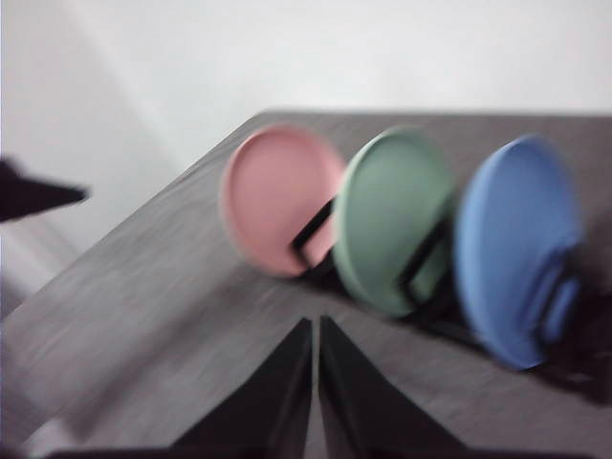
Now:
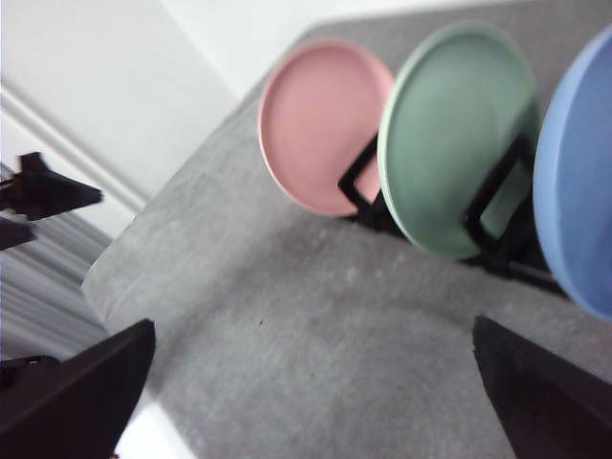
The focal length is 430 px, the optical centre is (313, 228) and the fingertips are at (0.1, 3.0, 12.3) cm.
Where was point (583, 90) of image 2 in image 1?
[493, 184]
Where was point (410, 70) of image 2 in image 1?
[362, 155]
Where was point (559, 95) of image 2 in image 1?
[476, 186]
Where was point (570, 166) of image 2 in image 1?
[483, 241]
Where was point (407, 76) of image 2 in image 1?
[359, 161]
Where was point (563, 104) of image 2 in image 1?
[480, 189]
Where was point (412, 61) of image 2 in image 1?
[364, 149]
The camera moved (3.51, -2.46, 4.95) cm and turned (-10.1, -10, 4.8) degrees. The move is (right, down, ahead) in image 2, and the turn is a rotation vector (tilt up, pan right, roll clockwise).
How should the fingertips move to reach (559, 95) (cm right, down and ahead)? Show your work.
Same point in image 1: (476, 186)
Lens distortion: small
With the camera's turn undone = (476, 186) rotated by (10.1, 10, -4.8) degrees = (569, 81)
Shift in y = 81 - 95 = -14 px
Pixels from centre = 81 - 228 = -147 px
Depth = (focal length * move down - pixels from centre * move ahead) / shift = (430 * (-2.46) - (-147) * 4.95) / (-14) = (-1057.8 - (-727.65)) / (-14) = -330.15 / (-14) = 23.6 cm
Right of the camera = (x - centre x) * depth / focal length = (559 - 313) * 23.6 / 430 = 13.5 cm
Down from the camera = (y - centre y) * depth / focal length = (95 - 228) * 23.6 / 430 = -7.3 cm
Offset = (right, down, depth) - fingertips = (13.5, -7.3, 23.6) - (0.1, 3.0, 12.3) = (13.4, -10.3, 11.3) cm
Between the fingers? no
